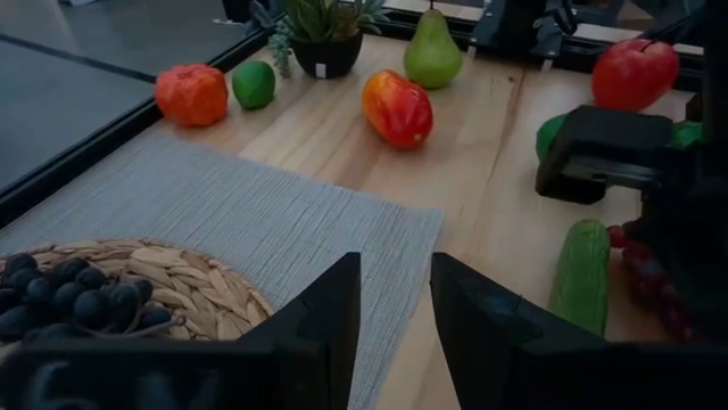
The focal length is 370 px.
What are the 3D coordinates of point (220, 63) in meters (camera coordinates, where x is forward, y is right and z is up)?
(0.511, -0.204, 0.202)

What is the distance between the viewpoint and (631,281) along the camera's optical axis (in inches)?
10.98

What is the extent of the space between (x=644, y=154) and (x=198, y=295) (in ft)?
0.906

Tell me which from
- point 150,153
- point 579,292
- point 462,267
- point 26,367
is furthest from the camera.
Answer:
point 150,153

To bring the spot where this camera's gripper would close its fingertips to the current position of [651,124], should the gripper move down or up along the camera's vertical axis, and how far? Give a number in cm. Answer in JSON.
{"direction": "up", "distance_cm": 5.1}

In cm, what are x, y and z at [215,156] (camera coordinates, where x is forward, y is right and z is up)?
(39.7, -16.3, 5.6)

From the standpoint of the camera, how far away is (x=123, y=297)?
220mm

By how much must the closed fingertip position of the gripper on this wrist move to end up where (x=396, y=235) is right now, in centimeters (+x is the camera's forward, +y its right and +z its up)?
(21.2, 1.6, -0.4)

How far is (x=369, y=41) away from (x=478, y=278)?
1.913 feet

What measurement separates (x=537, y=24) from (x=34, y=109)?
2.676 m

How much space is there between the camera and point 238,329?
250mm

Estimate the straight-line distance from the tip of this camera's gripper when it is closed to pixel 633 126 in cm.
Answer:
10.9

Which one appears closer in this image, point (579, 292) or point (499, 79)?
point (579, 292)

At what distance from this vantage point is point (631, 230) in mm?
170

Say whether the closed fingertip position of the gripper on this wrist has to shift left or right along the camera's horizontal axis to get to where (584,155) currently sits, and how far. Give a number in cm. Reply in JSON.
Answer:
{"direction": "right", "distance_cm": 7.6}

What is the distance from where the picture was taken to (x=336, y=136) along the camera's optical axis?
41.9cm

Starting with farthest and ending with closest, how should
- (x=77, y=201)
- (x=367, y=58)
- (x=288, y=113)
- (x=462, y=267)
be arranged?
(x=367, y=58)
(x=288, y=113)
(x=77, y=201)
(x=462, y=267)

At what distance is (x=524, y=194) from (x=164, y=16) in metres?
3.586

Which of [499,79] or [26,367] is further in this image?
[499,79]

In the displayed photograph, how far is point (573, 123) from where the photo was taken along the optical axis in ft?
0.469

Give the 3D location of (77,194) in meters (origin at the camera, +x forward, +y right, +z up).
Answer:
(0.357, -0.283, 0.014)

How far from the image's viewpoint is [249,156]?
396mm

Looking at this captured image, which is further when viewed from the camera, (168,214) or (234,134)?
(234,134)

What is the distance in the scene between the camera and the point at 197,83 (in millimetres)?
403

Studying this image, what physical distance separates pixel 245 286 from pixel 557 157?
22.6 cm

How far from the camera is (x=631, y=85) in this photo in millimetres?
410

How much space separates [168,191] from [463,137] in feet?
1.034
